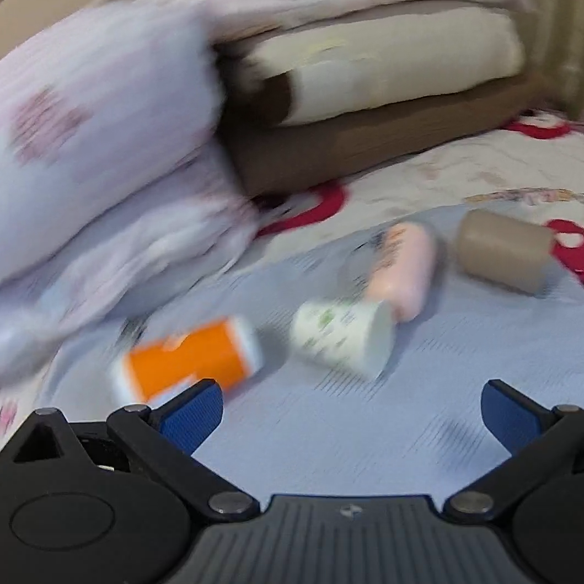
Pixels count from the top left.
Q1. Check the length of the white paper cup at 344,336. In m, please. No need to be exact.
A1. ~0.09 m.

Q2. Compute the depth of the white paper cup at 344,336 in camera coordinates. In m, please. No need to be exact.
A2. ~0.33 m.

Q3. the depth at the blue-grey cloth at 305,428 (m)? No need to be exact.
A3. ~0.34 m.

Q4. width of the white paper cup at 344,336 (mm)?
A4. ~58 mm.

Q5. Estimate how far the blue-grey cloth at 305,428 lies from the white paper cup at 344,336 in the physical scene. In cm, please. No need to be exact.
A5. ~9 cm.

